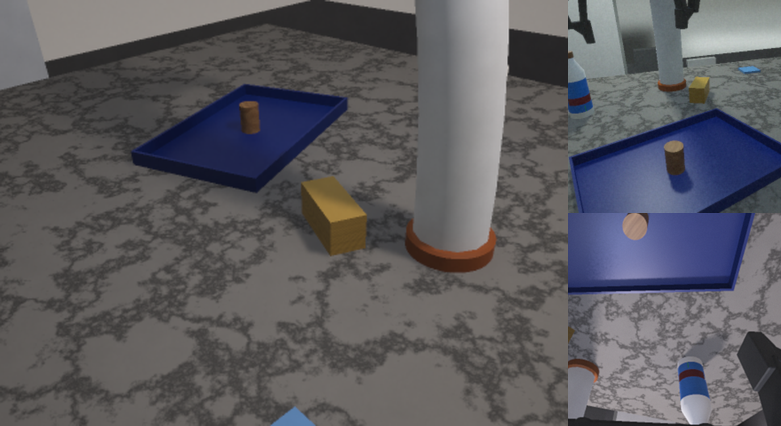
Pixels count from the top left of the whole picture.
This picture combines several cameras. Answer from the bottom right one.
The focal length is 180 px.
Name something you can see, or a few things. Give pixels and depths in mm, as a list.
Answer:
- cylinder (635, 223): 210 mm
- bottle (693, 390): 376 mm
- tray (609, 262): 279 mm

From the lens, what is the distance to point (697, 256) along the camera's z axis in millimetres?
287

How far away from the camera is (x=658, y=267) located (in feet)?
0.958

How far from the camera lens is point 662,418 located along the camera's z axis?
2.146 feet

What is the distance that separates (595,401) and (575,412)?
0.239 m

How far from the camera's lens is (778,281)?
1.085 feet

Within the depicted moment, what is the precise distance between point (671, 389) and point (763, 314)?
31.6 cm

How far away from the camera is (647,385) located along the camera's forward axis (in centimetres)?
51.4

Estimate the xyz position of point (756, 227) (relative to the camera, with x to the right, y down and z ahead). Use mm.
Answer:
(108, -125, 273)

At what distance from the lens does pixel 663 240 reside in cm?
26.7

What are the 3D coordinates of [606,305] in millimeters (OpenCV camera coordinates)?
(-131, -26, 334)

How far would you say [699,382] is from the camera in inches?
15.43

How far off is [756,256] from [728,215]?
0.080 meters

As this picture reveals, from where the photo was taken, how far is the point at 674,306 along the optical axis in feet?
1.139

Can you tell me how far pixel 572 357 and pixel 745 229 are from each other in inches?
17.21
